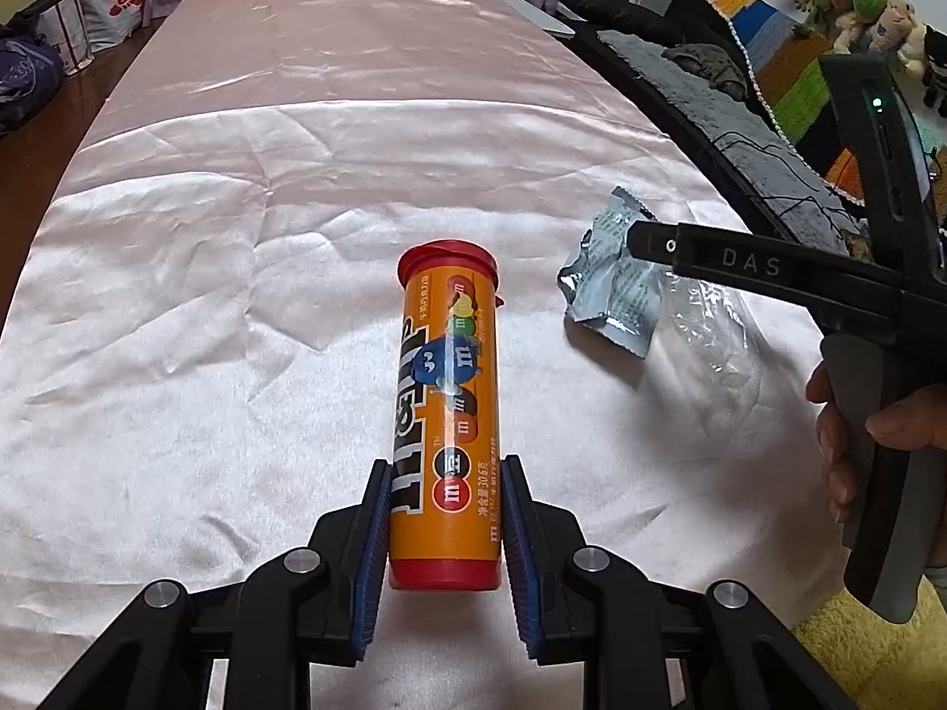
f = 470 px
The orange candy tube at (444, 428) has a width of 2.6 cm.
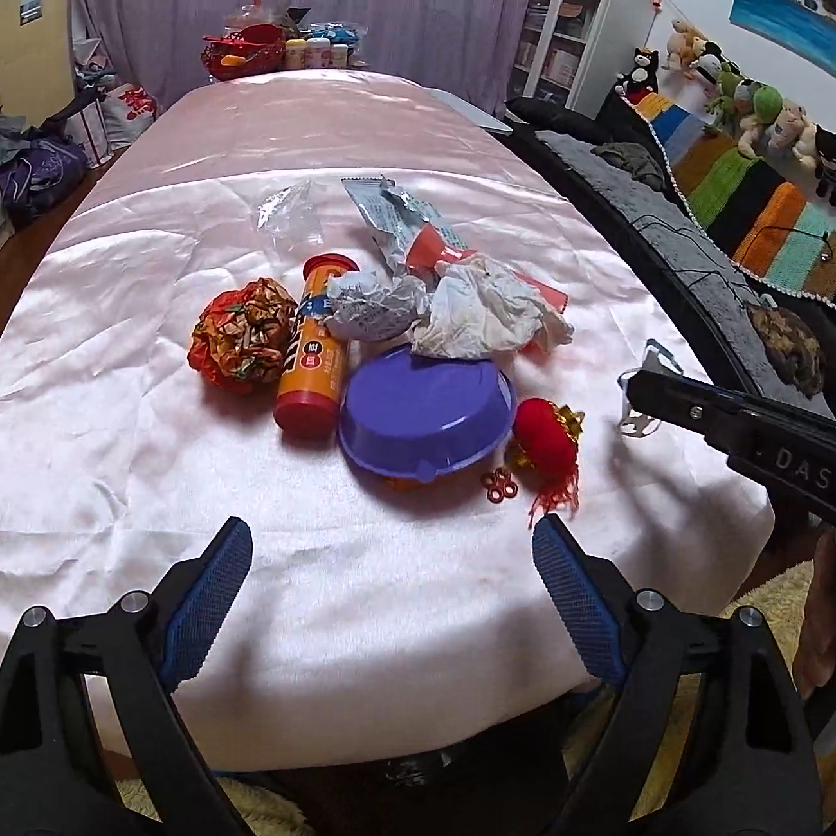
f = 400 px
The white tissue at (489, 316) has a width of 5.0 cm.
